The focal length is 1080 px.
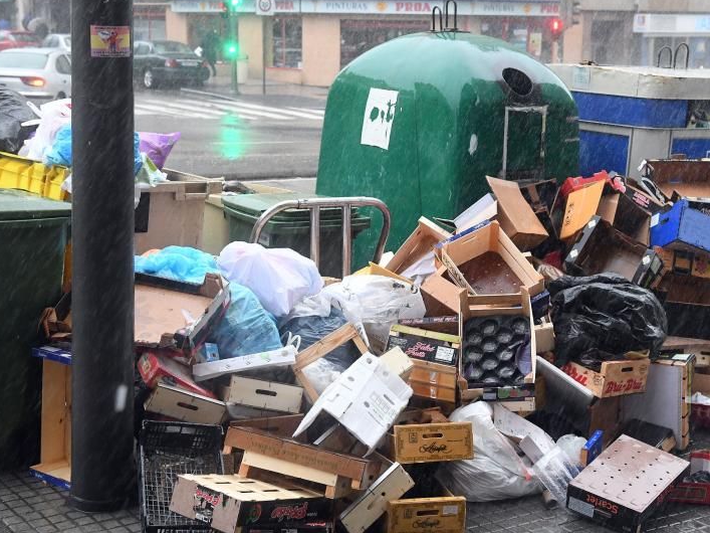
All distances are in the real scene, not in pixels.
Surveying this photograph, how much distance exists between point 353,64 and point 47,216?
3.45m

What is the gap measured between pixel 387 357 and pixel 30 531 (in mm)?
1687

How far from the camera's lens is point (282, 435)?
476 cm

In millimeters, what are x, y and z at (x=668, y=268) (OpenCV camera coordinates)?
(1817, 9, 6213)

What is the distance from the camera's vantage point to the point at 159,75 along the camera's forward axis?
32.7 m

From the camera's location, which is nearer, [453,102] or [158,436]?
[158,436]

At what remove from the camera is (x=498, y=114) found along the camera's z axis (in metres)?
6.87

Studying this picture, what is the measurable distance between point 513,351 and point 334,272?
5.24 ft

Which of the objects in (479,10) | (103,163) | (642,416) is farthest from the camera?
(479,10)

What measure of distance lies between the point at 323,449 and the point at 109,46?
1848 mm

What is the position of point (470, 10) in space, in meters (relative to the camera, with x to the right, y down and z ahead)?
(3.98, -8.81, 36.98)

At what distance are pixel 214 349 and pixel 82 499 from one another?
914mm

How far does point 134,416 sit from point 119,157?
1173 millimetres

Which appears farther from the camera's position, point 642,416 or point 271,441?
point 642,416

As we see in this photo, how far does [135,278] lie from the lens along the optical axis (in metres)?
5.20

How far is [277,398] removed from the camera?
4810 mm

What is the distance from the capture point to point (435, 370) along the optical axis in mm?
5075

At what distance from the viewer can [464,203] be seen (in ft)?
22.7

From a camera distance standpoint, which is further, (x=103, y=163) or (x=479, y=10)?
(x=479, y=10)

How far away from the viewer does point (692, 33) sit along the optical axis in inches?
1676

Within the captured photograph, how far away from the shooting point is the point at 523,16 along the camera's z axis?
38157 mm

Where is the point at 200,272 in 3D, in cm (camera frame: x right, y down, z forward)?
(-80, 3, 560)

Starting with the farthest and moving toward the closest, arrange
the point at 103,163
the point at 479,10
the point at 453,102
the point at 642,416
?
the point at 479,10
the point at 453,102
the point at 642,416
the point at 103,163
